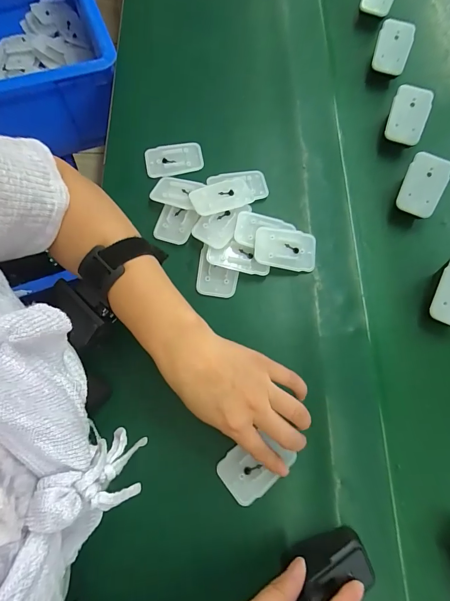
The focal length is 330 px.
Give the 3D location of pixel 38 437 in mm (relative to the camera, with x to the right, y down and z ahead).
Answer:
(-95, 70, 170)

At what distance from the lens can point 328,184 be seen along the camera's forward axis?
38.7 cm

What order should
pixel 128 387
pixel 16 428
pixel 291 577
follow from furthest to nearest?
pixel 128 387 > pixel 291 577 > pixel 16 428

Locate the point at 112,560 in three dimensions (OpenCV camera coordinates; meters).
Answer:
(-0.103, 0.236, 0.303)

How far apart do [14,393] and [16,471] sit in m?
0.041

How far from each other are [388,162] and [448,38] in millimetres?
209

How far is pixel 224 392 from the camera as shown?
10.42 inches

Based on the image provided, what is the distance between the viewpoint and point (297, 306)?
13.94 inches

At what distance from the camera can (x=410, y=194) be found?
0.367m

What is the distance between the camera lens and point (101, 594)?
284mm

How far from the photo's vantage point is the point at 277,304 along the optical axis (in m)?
0.356

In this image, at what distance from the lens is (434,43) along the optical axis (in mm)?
437

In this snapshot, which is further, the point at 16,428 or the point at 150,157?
the point at 150,157

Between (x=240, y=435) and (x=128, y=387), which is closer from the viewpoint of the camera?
(x=240, y=435)

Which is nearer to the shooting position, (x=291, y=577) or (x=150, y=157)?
(x=291, y=577)

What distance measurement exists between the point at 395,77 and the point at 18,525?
57.8 centimetres

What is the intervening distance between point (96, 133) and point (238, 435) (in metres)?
0.538

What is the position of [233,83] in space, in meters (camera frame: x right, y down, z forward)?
(0.013, -0.324, 0.498)

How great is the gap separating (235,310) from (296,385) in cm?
10.8

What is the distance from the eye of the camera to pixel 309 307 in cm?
35.3

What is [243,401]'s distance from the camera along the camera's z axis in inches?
10.46

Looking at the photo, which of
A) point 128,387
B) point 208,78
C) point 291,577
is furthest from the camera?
point 208,78

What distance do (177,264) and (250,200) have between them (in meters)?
0.109
